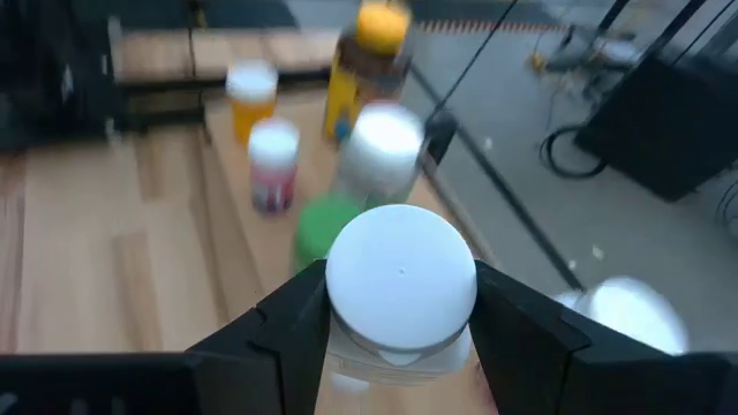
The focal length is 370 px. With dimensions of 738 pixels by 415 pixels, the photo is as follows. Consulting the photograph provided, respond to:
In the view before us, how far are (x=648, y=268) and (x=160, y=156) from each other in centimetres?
194.8

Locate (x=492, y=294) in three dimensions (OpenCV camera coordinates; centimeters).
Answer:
(2.9, 1.9, 8.5)

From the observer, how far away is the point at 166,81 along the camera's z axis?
0.446m

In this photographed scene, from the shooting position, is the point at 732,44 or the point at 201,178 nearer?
the point at 201,178

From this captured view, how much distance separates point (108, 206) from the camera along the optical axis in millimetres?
356

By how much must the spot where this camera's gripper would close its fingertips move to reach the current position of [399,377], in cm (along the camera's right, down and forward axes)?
(0.0, 3.6, 1.3)

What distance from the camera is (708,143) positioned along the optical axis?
1693 mm

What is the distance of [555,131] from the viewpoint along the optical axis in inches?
79.86

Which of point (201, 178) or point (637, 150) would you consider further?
point (637, 150)

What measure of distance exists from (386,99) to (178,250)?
0.241m

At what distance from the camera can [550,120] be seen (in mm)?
2169

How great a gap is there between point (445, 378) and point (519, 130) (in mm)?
2003

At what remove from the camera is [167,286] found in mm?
325

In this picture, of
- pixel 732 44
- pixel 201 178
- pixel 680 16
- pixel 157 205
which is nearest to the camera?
pixel 157 205

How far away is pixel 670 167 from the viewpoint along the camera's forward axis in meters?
1.842

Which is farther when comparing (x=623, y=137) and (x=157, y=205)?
(x=623, y=137)

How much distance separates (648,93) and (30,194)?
2.184 meters

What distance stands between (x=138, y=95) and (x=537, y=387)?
49.4 centimetres

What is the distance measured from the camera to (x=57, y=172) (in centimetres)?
36.4

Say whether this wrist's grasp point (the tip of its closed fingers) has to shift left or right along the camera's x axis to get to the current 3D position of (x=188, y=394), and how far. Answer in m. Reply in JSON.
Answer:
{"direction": "left", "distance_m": 0.028}

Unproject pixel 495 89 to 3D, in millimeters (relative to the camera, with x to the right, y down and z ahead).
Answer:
(784, -731, 2258)

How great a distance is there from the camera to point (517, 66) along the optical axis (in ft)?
8.157

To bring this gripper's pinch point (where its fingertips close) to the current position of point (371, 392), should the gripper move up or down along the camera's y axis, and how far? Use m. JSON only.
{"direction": "down", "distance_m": 0.114}

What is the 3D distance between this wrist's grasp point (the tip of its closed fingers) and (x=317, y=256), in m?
0.121

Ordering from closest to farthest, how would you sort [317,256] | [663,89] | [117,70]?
[317,256] < [117,70] < [663,89]

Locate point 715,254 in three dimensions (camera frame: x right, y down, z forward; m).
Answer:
(1.693, 0.214, 1.793)

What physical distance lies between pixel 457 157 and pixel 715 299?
127.7 centimetres
